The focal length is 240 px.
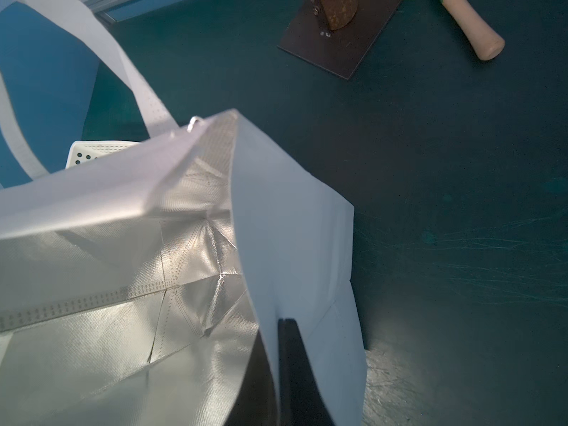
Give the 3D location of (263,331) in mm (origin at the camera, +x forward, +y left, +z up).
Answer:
(82, 7, -37)

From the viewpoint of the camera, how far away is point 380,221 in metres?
0.30

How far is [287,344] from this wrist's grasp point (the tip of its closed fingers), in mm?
18

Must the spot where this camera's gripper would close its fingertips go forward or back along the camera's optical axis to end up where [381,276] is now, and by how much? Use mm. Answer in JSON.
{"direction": "forward", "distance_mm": 198}

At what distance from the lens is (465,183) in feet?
0.90

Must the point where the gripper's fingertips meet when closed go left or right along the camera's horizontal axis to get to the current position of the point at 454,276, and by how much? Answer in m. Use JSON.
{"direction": "right", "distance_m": 0.181}

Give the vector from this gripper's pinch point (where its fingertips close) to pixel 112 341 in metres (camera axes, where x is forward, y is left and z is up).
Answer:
(0.133, 0.168, -0.072)

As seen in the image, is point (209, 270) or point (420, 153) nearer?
point (420, 153)

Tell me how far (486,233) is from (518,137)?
0.10 m

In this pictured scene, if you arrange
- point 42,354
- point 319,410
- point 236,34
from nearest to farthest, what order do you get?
1. point 319,410
2. point 42,354
3. point 236,34

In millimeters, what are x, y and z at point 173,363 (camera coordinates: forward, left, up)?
(281, 132, -166)

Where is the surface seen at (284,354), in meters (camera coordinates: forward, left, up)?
(0.078, 0.000, -0.042)

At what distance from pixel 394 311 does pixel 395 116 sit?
22.0 cm

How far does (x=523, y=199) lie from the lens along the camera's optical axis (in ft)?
0.84

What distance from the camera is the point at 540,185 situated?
0.25 meters

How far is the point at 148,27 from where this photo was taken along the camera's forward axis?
0.53 meters

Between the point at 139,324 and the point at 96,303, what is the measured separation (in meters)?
0.05

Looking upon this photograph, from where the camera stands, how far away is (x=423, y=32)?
0.31 meters

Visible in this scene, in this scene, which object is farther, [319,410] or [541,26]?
[541,26]

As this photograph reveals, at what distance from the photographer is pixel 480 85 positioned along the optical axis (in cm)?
27.9

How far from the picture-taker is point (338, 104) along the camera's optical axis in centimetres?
33.7

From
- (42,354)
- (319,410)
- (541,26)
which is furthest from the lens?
(541,26)

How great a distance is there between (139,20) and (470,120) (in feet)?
2.37

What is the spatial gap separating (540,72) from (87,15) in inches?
15.51

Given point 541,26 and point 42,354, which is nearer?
point 42,354

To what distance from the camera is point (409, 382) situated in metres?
0.27

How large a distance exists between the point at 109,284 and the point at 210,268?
12.9 centimetres
